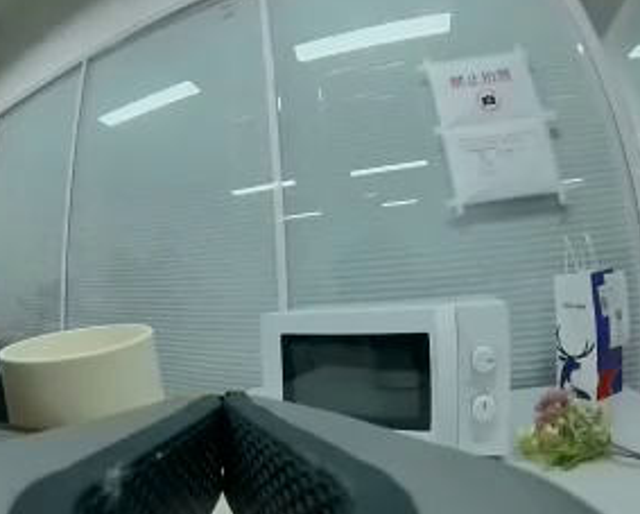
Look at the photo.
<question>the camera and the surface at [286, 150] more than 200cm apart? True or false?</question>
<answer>False.</answer>
